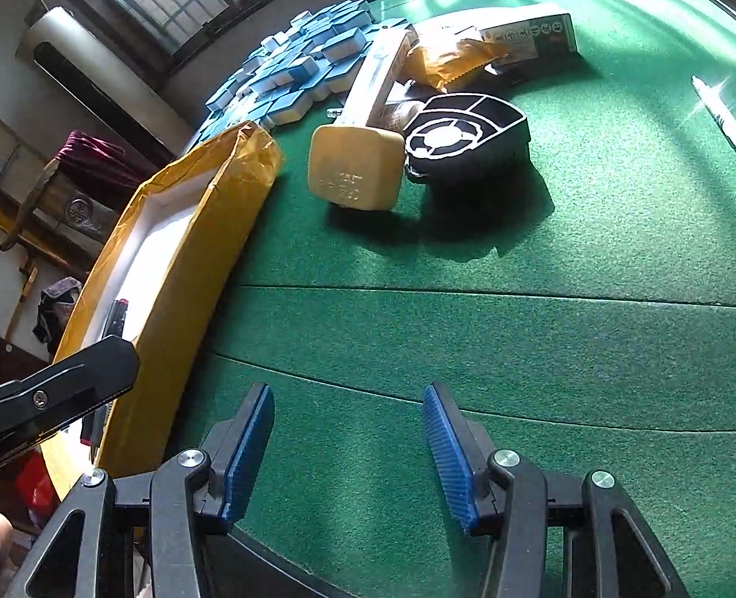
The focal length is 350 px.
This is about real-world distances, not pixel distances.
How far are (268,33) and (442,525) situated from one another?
1.673 meters

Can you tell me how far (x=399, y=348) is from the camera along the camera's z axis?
0.146m

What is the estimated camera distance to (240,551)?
0.390ft

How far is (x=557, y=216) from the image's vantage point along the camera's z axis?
0.453 ft

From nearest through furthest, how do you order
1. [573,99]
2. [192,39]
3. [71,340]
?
[573,99] → [71,340] → [192,39]

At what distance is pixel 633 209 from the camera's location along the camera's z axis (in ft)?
0.392

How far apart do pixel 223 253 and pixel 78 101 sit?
1.779 metres

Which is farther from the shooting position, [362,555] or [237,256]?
[237,256]

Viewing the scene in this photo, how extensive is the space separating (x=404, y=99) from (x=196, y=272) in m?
0.199

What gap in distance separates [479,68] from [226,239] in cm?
20.6

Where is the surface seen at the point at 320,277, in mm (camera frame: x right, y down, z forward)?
(-25, -12, 187)

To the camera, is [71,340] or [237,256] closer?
[237,256]

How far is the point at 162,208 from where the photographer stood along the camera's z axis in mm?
358

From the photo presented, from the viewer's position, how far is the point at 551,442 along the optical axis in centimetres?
10.1

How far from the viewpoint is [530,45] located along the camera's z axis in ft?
0.605

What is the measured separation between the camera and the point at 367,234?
0.186 meters

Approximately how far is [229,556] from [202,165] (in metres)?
0.323

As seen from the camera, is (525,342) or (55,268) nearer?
(525,342)

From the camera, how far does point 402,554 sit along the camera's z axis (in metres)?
0.103

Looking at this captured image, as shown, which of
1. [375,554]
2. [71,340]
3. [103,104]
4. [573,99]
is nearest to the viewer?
[375,554]

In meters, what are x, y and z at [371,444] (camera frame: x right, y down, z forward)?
(0.002, 0.058, 0.131)

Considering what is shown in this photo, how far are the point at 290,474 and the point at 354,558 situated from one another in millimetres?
49

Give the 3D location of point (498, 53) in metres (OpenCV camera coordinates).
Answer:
(0.094, -0.170, 0.186)
